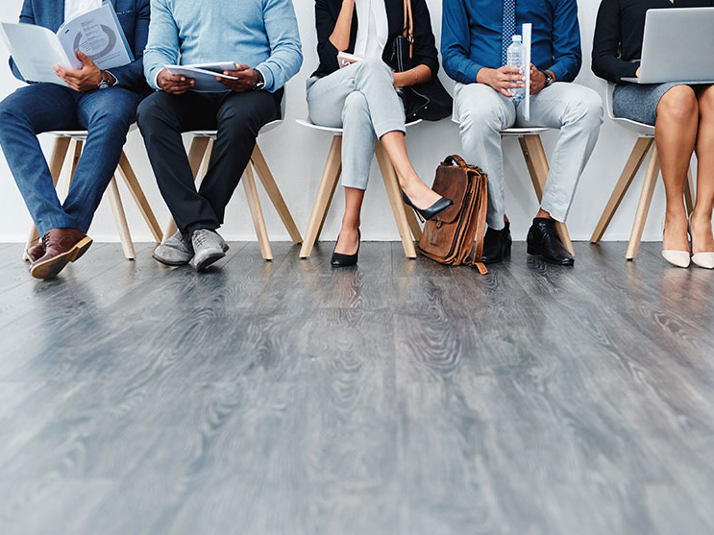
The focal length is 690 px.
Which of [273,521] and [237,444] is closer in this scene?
[273,521]

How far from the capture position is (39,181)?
1.86 metres

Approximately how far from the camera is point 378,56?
2282mm

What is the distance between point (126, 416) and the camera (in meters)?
0.87

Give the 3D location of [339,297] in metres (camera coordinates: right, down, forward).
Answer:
(-0.04, 0.07, 1.57)

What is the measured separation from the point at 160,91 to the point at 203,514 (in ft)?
5.30

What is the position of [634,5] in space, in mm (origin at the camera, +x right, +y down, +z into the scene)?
(909, -858, 2245)

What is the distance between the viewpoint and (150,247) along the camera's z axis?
8.17ft

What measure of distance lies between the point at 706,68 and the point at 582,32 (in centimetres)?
68

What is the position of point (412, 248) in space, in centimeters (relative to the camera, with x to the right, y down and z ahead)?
(17, -6, 213)

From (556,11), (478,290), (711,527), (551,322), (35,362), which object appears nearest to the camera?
(711,527)

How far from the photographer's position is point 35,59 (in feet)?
6.46

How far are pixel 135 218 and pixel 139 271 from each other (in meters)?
0.77

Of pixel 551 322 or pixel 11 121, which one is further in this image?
pixel 11 121

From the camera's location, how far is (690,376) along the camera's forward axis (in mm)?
998

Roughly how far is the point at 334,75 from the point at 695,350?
4.43 ft

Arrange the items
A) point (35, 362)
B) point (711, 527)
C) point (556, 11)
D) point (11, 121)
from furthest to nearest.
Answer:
1. point (556, 11)
2. point (11, 121)
3. point (35, 362)
4. point (711, 527)

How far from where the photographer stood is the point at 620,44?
2.33 metres

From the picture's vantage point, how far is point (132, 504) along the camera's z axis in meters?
0.66

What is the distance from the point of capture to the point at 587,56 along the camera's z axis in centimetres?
251

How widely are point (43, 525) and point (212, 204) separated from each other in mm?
1438

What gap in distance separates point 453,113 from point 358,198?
1.67 feet
